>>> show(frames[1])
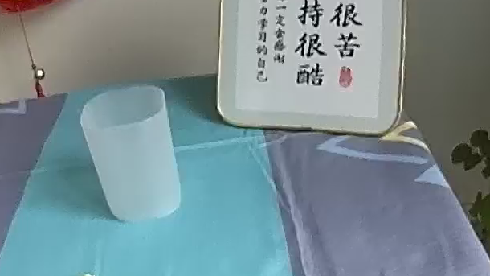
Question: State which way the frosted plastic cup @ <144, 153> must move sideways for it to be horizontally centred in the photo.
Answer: Right

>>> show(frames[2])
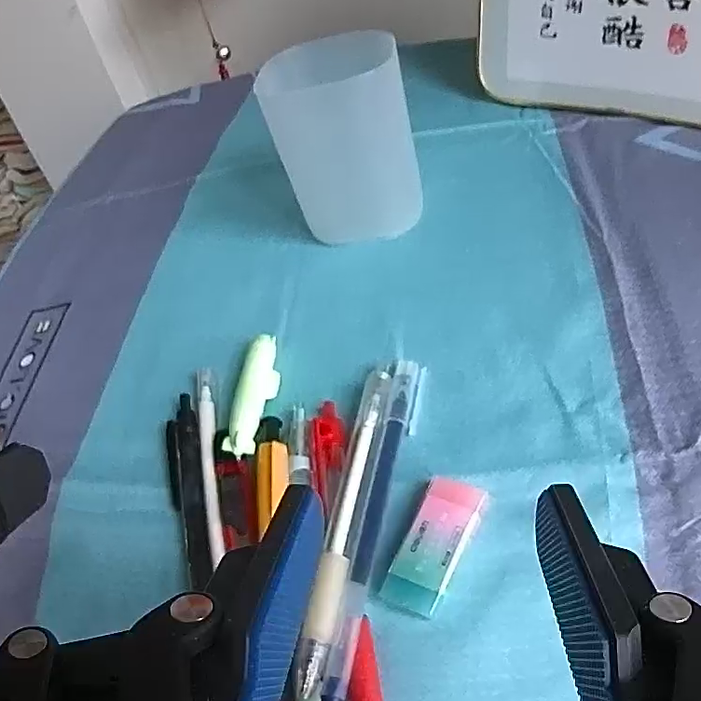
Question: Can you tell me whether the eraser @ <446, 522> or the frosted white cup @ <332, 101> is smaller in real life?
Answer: The eraser

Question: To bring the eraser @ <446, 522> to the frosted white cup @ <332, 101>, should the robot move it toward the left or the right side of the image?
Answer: Left

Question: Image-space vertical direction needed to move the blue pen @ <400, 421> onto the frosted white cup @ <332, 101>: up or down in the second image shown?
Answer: Up

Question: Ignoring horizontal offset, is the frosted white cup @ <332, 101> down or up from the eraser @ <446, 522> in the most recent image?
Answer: Up

